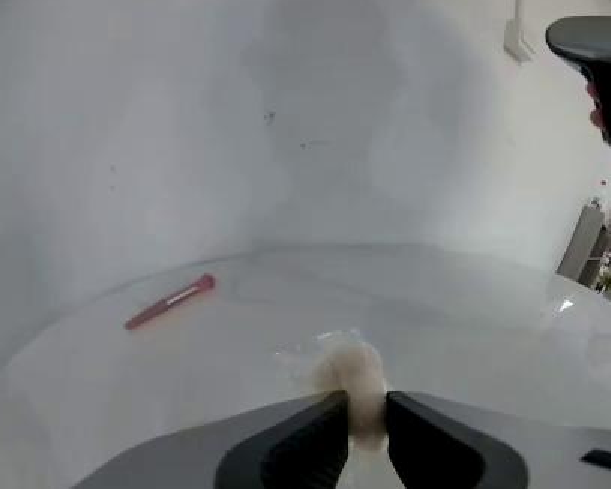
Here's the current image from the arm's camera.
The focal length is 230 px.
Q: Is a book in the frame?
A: No.
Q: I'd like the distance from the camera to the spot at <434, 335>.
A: I'd estimate 209 millimeters.
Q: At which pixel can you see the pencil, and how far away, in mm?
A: <171, 300>, 257 millimeters
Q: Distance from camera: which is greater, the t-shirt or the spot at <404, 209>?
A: I'd need a view that shows the t-shirt, and this one doesn't.
